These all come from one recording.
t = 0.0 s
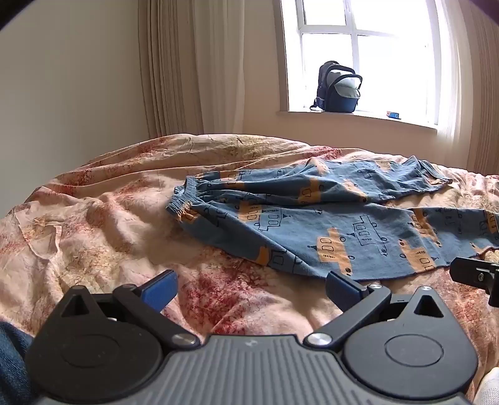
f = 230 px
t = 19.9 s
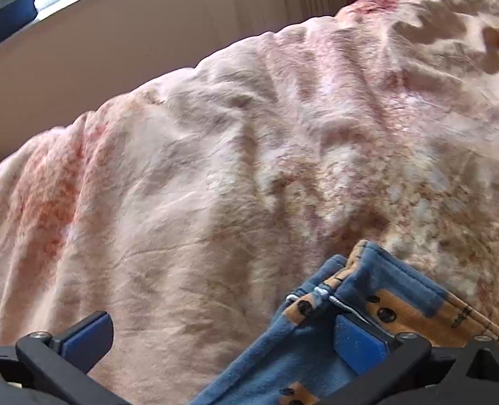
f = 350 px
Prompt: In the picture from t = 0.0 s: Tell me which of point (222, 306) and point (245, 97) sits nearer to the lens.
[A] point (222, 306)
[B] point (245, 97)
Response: [A] point (222, 306)

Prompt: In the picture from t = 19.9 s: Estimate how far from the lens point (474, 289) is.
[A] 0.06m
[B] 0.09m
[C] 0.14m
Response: [C] 0.14m

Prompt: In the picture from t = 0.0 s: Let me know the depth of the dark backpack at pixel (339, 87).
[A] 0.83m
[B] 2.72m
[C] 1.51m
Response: [C] 1.51m

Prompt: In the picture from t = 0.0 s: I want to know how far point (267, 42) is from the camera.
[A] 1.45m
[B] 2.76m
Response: [A] 1.45m

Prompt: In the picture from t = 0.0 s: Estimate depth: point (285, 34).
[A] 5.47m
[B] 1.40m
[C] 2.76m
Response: [B] 1.40m

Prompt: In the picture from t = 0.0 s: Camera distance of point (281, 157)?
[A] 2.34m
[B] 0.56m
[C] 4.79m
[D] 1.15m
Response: [B] 0.56m

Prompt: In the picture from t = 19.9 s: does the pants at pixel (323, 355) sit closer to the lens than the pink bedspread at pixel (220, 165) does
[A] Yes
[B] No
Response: [A] Yes

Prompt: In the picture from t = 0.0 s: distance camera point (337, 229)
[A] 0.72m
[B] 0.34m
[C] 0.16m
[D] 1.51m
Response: [B] 0.34m

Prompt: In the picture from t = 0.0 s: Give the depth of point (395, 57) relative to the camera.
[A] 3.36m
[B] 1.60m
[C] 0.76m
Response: [B] 1.60m

